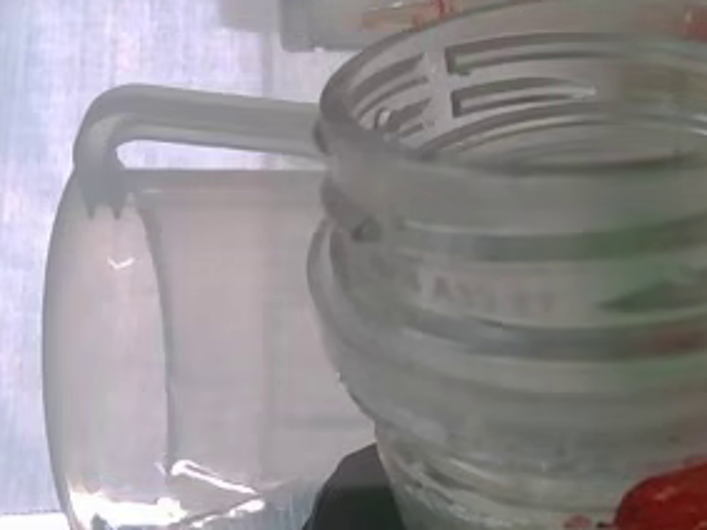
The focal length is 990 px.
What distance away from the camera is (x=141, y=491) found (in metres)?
0.388

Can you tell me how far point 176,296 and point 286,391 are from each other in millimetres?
55

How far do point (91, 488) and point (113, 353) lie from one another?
5.3cm

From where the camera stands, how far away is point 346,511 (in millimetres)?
73

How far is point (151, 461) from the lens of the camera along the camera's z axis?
1.264 feet

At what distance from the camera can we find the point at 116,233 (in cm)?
39.6

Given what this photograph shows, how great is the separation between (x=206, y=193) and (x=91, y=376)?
0.082 m

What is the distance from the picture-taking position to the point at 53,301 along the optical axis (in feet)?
1.277

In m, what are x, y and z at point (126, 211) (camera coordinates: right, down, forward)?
(-0.086, -0.020, 0.399)

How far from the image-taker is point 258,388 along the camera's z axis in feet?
1.249

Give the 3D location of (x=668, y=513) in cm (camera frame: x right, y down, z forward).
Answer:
(1.9, 1.5, 5.6)

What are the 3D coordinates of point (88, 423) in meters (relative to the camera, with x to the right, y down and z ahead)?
(-0.098, 0.060, 0.382)

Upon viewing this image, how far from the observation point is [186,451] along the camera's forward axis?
38.4 cm

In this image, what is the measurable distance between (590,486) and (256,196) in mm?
347

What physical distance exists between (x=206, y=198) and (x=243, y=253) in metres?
0.027

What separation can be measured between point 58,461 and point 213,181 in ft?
0.399

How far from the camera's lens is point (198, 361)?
1.253 feet

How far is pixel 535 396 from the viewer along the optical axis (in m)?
0.059
